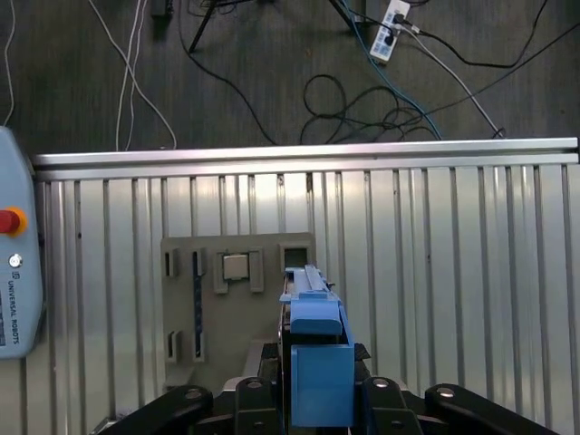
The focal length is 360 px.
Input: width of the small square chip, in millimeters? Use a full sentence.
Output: A gripper closing on the small square chip needs an opening of about 33 mm.
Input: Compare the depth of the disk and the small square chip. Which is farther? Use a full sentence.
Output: Comparing the small square chip and the disk, the more distant object is the small square chip.
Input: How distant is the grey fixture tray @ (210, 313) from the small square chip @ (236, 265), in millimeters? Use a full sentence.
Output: The actual distance between the small square chip and the grey fixture tray is close to 75 mm.
